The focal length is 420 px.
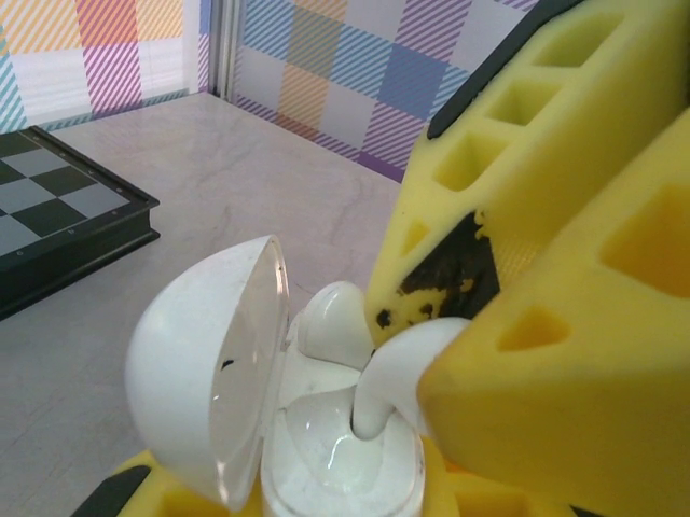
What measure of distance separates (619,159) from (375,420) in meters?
0.050

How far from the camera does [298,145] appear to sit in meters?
0.652

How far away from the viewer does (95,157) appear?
0.496 m

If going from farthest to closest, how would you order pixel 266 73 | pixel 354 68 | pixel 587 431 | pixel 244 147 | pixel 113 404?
pixel 266 73
pixel 354 68
pixel 244 147
pixel 113 404
pixel 587 431

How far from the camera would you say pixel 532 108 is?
0.211 ft

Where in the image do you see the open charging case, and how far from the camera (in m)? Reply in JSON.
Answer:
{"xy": [335, 464], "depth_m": 0.053}

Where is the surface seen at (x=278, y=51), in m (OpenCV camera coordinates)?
(-0.102, -0.354, 0.714)

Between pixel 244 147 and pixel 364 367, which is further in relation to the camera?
pixel 244 147

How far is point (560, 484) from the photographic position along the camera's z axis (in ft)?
0.134

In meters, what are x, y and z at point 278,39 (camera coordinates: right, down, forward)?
(-0.101, -0.369, 0.704)

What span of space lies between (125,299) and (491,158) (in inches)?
13.94

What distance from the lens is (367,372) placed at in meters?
0.060

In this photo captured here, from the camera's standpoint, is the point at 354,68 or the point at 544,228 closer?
the point at 544,228

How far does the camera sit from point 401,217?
0.066 meters

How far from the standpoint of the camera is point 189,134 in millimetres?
595

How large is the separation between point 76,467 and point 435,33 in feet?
2.073

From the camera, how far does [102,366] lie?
0.988ft
